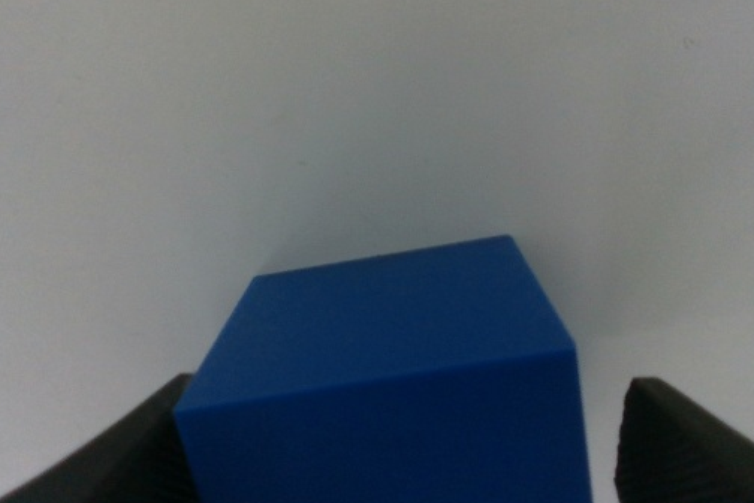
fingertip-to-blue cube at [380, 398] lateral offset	left 0.7 cm
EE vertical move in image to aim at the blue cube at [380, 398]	up
